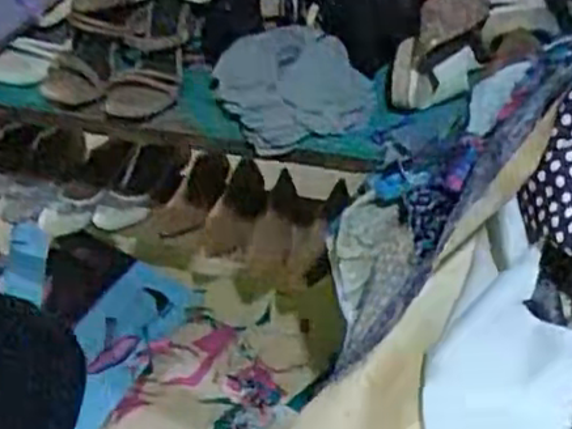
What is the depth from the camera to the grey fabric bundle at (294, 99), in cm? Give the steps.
Edge pixels: (223, 109), (353, 66)
Actual size across the line of sight ≈ 18.1 cm
Size in pixels = √((353 - 223)² + (109 - 66)²) = 137 px
Focal length ≈ 850 px
Distance = focal length × actual size / size in pixels = 850 × 18.1 / 137 = 112.3 cm
